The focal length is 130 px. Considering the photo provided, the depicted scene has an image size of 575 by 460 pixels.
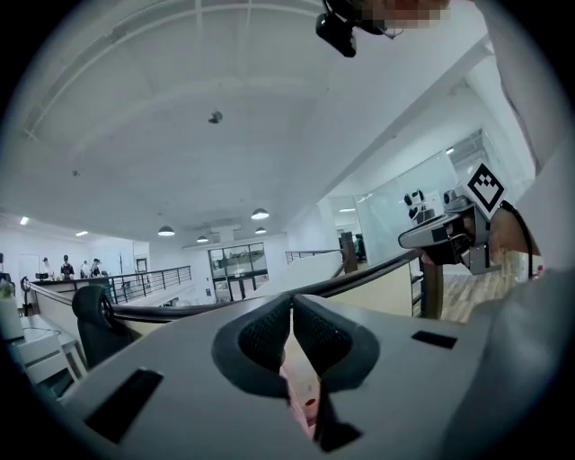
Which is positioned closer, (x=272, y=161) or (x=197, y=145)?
(x=197, y=145)

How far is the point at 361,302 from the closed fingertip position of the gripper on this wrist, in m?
0.67

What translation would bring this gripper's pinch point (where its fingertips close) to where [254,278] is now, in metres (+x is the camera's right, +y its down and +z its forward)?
(-1.887, 2.689, 6.854)

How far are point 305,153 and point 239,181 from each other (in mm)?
2262

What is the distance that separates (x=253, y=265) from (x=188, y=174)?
544.6 centimetres

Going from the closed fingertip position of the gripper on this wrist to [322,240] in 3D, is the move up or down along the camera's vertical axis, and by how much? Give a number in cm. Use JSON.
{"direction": "down", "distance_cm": 26.2}

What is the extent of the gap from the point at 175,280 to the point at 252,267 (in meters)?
3.92

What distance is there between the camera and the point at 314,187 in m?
2.99

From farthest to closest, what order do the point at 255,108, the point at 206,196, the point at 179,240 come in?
the point at 179,240
the point at 206,196
the point at 255,108

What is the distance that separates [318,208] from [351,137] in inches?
82.45

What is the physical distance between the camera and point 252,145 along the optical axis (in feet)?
9.31

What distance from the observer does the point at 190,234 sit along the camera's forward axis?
605.2 centimetres

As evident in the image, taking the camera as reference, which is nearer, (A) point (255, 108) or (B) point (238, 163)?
(A) point (255, 108)

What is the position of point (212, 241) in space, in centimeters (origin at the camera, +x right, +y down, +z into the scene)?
(-387.9, 64.1, 627.9)

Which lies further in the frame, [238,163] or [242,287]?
[242,287]

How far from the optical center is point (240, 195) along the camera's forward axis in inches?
189.93

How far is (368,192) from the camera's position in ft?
12.84

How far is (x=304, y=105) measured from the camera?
6.572ft

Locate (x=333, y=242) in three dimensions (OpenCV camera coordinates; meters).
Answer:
(1.105, 0.338, 3.260)

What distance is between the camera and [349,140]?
5.283 ft

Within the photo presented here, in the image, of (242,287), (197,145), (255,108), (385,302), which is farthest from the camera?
(242,287)

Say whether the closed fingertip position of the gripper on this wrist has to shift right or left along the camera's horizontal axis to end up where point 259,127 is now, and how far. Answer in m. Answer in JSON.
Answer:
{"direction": "left", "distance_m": 0.627}

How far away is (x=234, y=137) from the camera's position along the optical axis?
2.46 metres

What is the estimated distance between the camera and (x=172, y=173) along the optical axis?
2.77 m

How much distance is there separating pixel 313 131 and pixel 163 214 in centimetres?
589.8

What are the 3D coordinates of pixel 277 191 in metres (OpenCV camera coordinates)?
(-0.481, -1.458, 5.228)

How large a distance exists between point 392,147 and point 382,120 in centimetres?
196.8
